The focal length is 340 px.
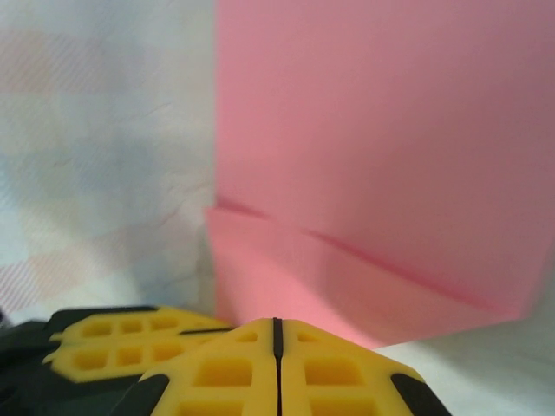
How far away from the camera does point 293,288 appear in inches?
4.56

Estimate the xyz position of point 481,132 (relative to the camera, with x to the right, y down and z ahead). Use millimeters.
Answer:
(44, -16, 71)

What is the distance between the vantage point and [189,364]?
6.7 centimetres

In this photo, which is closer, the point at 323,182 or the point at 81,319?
the point at 323,182

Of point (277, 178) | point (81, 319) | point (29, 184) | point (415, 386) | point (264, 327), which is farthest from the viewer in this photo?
point (29, 184)

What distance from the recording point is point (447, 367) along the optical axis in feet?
0.293

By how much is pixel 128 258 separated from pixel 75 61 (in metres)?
0.102

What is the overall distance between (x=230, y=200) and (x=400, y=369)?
0.079m

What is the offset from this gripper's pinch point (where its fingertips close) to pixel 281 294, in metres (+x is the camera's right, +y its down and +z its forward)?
(0.001, -0.005, 0.027)

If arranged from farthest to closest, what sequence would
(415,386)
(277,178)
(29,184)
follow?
(29,184)
(277,178)
(415,386)

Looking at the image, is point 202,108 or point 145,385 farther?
point 202,108

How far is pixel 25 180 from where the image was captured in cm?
25.4

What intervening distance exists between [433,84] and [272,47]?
0.149ft

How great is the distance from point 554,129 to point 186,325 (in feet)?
0.422

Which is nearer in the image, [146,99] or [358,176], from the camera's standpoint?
[358,176]

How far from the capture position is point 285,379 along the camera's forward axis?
0.062m

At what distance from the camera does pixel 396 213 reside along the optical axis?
87 mm

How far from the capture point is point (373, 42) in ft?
0.260

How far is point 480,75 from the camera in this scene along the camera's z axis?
6.9 cm

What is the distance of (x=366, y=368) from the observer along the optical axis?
65 mm

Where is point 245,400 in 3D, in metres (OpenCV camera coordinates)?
(-0.005, 0.032, 0.056)

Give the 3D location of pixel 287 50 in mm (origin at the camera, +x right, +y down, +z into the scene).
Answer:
(4, -44, 94)

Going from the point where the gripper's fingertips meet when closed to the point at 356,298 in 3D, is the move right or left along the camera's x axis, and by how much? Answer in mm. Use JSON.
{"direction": "right", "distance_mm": 23}

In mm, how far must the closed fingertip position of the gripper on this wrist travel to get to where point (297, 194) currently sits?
42

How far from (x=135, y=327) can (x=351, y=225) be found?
9.6cm

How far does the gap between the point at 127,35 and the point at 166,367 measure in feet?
0.415

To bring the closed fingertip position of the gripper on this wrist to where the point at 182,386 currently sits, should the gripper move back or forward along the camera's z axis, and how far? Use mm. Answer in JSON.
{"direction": "back", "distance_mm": 33}
